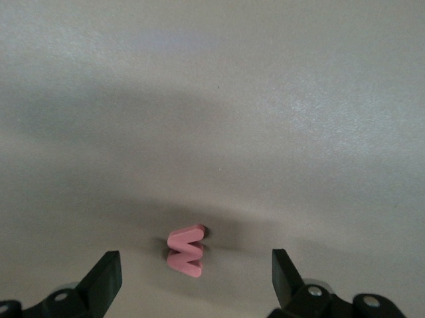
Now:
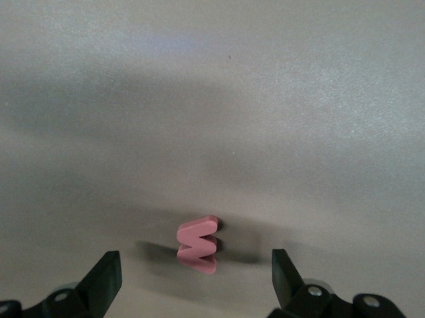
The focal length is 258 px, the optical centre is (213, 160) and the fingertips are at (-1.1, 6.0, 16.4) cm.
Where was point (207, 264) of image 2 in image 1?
[194, 268]
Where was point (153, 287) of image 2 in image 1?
[150, 283]
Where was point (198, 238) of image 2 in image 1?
[186, 244]
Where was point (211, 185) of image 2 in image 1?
[200, 196]
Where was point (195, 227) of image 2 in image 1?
[184, 234]
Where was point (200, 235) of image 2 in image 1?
[188, 242]
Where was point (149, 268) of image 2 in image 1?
[147, 266]
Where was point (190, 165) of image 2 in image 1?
[181, 179]
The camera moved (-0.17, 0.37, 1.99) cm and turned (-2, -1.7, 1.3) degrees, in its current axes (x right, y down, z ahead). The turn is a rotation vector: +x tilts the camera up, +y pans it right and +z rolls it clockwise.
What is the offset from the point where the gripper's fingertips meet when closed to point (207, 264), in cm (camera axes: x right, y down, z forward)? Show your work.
In image 1: (194, 268)
Lens distortion: small
With the camera's turn undone = (194, 268) rotated by (2, 1.7, -1.3) degrees = (204, 258)
Parallax in y = 258 - 264 = -6 px, too small to triangulate
Estimated depth: about 15.6 cm
Right of the camera = (x - centre x) * depth / focal length = (207 - 213) * 15.6 / 258 = -0.4 cm
Down from the camera = (y - centre y) * depth / focal length = (264 - 160) * 15.6 / 258 = 6.3 cm
From the fingertips = (right, down, depth) - fingertips = (-0.4, 6.3, 15.6) - (-1.1, 6.0, 16.4) = (0.7, 0.3, -0.8) cm
Between the fingers? yes
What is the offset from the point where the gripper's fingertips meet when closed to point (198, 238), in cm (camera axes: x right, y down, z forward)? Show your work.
In image 1: (186, 244)
Lens distortion: small
With the camera's turn undone = (186, 244) rotated by (2, 1.7, -1.3) degrees = (196, 234)
Parallax in y = 234 - 238 = -4 px, too small to triangulate
Estimated depth: about 15.2 cm
Right of the camera = (x - centre x) * depth / focal length = (198 - 213) * 15.2 / 258 = -0.9 cm
Down from the camera = (y - centre y) * depth / focal length = (238 - 160) * 15.2 / 258 = 4.6 cm
From the fingertips = (right, down, depth) - fingertips = (-0.9, 4.6, 15.2) - (-1.1, 6.0, 16.4) = (0.2, -1.4, -1.2) cm
Between the fingers? maybe
